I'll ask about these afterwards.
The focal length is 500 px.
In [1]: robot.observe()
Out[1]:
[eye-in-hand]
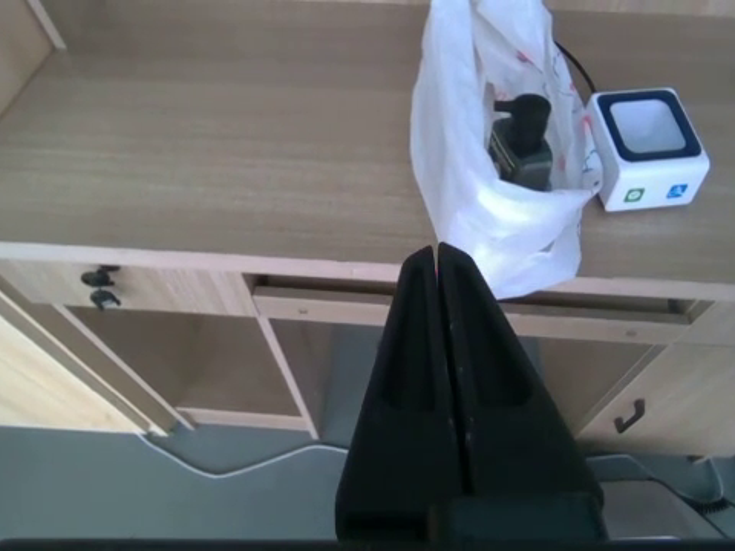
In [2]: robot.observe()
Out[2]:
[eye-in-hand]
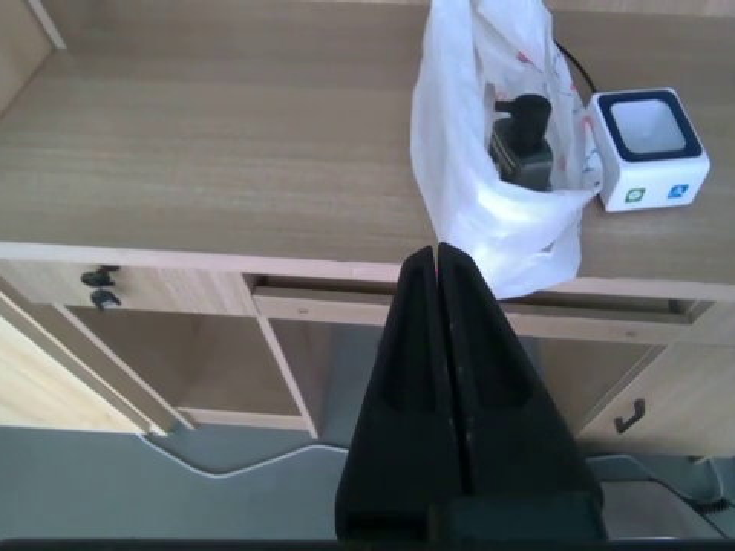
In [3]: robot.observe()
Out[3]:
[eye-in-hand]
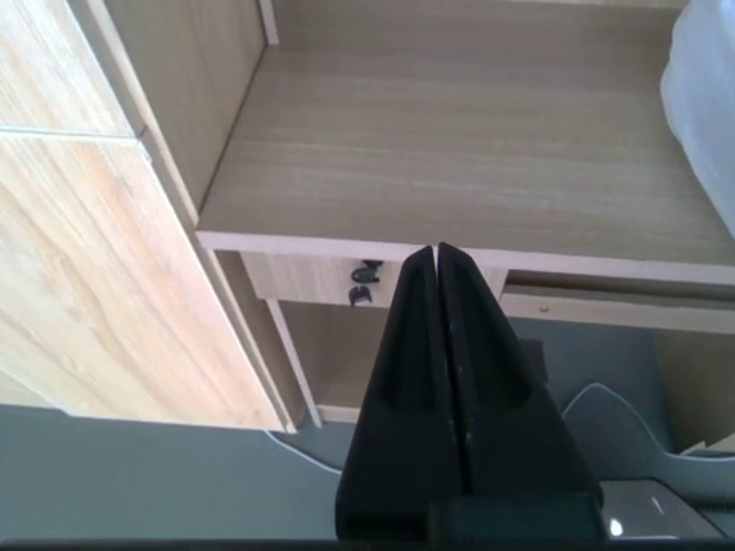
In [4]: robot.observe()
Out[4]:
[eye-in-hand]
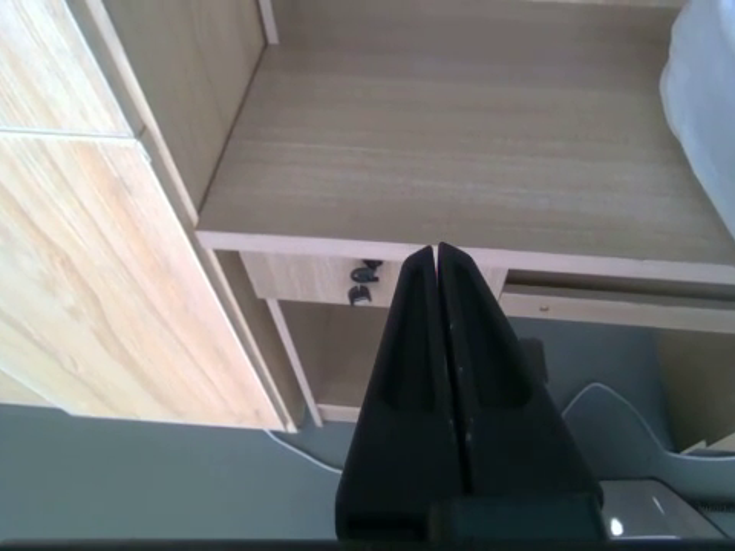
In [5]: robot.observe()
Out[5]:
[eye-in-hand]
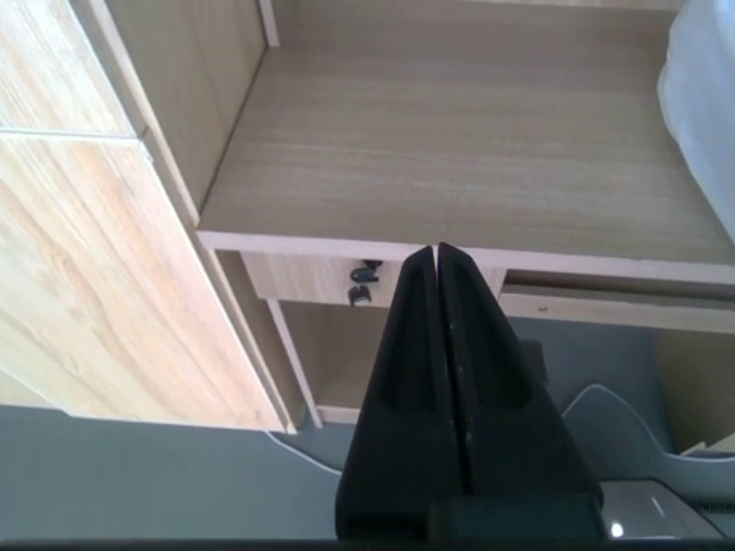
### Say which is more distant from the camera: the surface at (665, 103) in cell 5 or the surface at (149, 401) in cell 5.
The surface at (149, 401) in cell 5.

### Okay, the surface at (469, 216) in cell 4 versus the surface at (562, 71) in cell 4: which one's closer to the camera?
The surface at (469, 216) in cell 4.

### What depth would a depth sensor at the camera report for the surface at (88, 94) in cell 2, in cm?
62.9 cm.

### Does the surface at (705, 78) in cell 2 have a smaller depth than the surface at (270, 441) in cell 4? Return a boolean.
True

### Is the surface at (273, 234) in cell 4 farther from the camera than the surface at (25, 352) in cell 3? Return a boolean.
False

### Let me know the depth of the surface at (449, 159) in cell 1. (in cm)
39.3 cm.

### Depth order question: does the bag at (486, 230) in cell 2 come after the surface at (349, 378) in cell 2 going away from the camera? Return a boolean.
False

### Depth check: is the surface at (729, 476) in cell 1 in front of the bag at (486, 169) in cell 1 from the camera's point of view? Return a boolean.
False

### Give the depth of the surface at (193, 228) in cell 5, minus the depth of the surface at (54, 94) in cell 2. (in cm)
-12.2 cm.

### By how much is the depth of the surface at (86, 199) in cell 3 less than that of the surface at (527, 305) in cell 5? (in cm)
11.1 cm.

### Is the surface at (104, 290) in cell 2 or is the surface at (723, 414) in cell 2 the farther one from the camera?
The surface at (723, 414) in cell 2.

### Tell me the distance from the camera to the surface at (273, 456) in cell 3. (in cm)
106.2 cm.

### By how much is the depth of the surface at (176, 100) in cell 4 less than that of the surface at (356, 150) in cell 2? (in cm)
11.7 cm.

